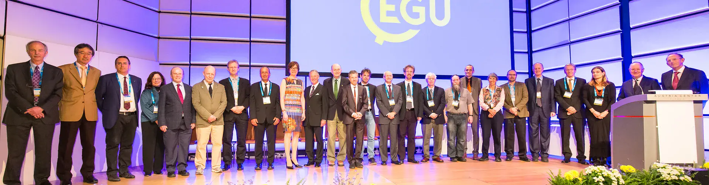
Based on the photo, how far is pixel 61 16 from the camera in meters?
4.85

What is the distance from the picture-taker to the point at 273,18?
253 inches

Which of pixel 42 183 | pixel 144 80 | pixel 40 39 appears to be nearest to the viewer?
pixel 42 183

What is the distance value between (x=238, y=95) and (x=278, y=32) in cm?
198

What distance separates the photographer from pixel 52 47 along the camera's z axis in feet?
13.9

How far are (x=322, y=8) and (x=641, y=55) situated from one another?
4.74 meters

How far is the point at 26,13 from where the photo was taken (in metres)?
4.43

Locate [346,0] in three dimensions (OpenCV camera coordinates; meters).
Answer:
(-0.13, -1.48, 6.22)

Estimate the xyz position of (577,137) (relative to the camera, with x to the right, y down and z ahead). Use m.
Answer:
(3.12, 0.63, 5.38)

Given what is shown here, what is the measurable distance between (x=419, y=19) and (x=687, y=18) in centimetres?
357

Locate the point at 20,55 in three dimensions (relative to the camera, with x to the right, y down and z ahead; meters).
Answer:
(-3.41, -0.38, 3.92)

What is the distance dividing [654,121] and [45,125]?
17.9ft

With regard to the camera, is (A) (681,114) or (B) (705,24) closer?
(A) (681,114)

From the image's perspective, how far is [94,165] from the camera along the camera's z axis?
177 inches

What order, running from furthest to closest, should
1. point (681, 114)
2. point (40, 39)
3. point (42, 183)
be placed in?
point (40, 39), point (42, 183), point (681, 114)

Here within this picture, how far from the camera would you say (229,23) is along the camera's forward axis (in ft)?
20.6

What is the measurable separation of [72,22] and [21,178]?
2.08m

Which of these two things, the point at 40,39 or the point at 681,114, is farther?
the point at 40,39

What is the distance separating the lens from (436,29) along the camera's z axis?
6496mm

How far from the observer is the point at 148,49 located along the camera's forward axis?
594 cm

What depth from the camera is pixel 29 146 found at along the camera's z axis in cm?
398

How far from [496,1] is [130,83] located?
5.90 meters

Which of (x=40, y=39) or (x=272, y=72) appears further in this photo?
(x=272, y=72)
